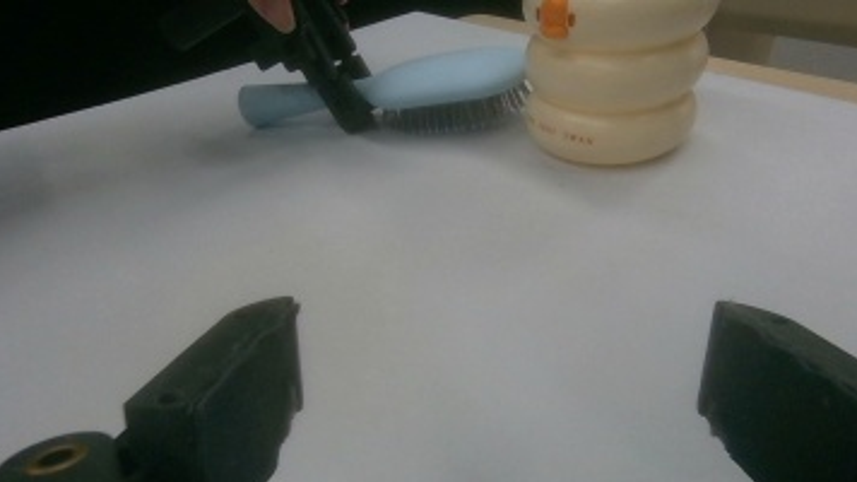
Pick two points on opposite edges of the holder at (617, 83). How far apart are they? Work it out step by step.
Real span ≈ 9.2 cm
Edges: (528, 83), (696, 83)
Span in the image = 696 − 528 = 168 px
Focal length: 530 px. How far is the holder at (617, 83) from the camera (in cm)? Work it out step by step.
Depth = focal length × real span ÷ span in the image = 530 × 9.2 ÷ 168 = 29.0 cm
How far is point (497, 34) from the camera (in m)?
0.530
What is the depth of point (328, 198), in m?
0.315
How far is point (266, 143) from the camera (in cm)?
38.1
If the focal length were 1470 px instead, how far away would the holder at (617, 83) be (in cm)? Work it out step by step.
Depth = focal length × real span ÷ span in the image = 1470 × 9.2 ÷ 168 = 80.5 cm
